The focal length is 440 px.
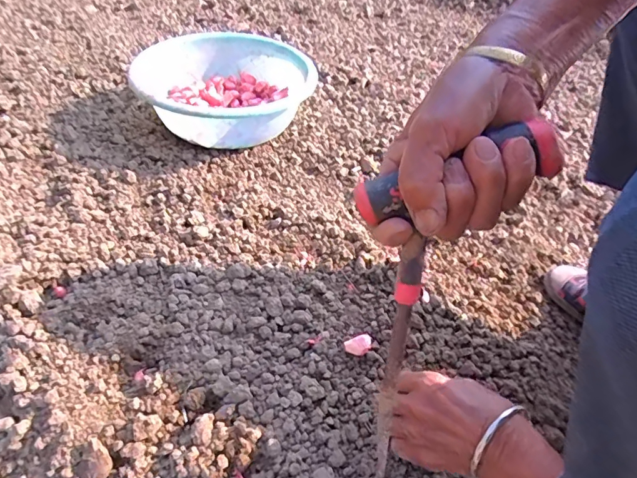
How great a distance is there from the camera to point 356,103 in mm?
989

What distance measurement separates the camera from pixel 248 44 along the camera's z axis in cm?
91.3

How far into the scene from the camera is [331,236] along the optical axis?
0.637 meters

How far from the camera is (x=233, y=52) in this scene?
919 mm

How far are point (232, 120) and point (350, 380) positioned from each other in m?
0.444

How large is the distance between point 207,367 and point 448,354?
271 millimetres

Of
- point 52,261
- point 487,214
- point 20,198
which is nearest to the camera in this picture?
point 487,214

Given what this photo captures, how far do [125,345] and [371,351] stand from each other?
0.268 metres

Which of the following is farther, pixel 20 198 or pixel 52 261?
pixel 20 198

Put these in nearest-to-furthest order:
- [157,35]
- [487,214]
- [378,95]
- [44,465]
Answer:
[487,214], [44,465], [378,95], [157,35]

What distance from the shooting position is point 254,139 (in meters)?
0.774

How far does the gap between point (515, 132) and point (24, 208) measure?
26.52 inches

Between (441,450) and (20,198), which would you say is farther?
(20,198)

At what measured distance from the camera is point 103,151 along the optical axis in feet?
2.498

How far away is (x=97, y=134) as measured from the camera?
0.797 meters

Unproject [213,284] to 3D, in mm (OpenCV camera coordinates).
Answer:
(-132, 58, 549)

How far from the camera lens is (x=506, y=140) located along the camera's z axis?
9.73 inches

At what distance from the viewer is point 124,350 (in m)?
0.462

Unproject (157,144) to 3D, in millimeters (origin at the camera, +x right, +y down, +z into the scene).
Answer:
(-288, -169, 787)

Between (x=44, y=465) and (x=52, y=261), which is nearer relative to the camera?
(x=44, y=465)

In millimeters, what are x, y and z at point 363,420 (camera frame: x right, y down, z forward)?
(45, 184, 438)

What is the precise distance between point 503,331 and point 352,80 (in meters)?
0.740

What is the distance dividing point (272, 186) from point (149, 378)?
38.5 cm
